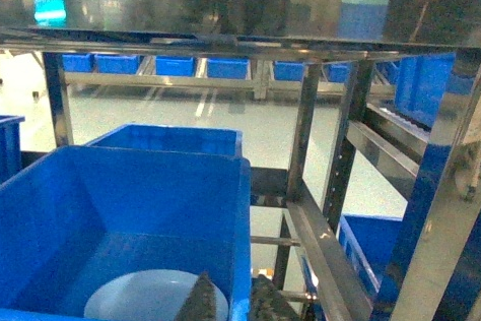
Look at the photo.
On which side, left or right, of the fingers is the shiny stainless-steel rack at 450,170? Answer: right
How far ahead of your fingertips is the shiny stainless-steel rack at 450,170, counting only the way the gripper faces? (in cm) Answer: 19 centimeters
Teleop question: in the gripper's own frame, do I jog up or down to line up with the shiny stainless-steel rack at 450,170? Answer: down
